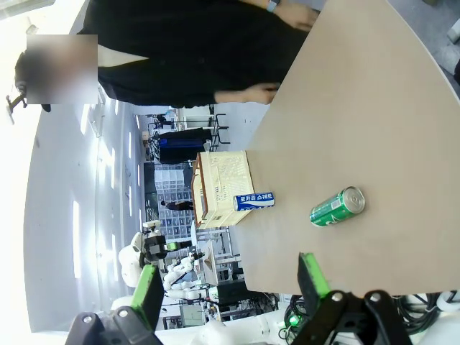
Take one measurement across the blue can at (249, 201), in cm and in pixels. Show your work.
Physical size ≈ 13.3 cm
Edges: (234, 204), (273, 198)
Size in the image = √((273 − 234)² + (204 − 198)²) = 39 px
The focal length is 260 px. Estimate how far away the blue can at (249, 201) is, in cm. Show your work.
Distance = focal length × physical size ÷ size in the image = 260 × 13.3 ÷ 39 = 88.7 cm
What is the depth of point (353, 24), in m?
0.41
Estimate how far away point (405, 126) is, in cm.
34.2
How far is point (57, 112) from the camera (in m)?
2.85
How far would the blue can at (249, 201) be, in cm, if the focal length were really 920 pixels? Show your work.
Distance = focal length × physical size ÷ size in the image = 920 × 13.3 ÷ 39 = 313.7 cm
